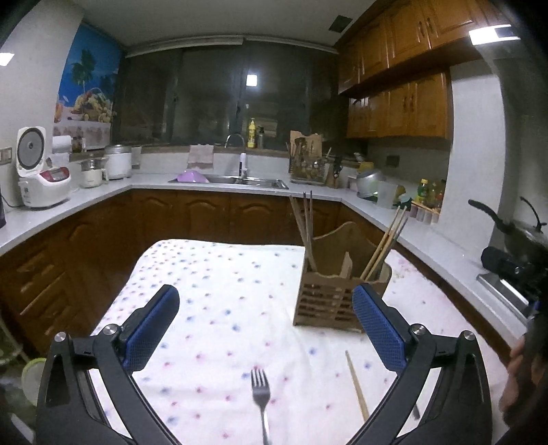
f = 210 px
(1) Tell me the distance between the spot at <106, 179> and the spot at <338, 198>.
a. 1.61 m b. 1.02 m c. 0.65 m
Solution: a.
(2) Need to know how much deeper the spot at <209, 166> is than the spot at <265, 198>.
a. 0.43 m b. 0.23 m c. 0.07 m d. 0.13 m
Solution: a.
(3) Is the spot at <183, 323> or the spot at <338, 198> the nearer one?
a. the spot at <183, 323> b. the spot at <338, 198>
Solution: a.
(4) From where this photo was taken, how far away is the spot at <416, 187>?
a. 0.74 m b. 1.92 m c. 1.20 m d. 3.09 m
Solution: c.
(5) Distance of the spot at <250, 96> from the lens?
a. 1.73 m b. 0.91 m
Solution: a.
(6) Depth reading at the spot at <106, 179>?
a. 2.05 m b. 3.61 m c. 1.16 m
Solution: c.
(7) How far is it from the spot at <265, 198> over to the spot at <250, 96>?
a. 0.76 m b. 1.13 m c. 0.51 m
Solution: b.
